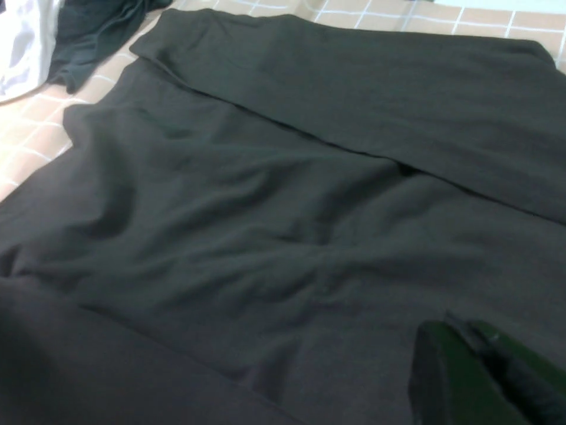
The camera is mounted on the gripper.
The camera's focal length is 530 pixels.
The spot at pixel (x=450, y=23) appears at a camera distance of 0.540m.
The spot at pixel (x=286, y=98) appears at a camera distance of 0.512m.
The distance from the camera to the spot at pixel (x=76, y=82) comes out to 0.592m.
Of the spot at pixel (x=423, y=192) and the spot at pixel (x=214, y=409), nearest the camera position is the spot at pixel (x=214, y=409).
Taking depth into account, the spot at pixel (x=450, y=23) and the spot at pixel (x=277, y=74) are 0.176m apart.
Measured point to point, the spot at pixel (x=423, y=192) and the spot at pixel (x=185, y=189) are 0.199m apart.
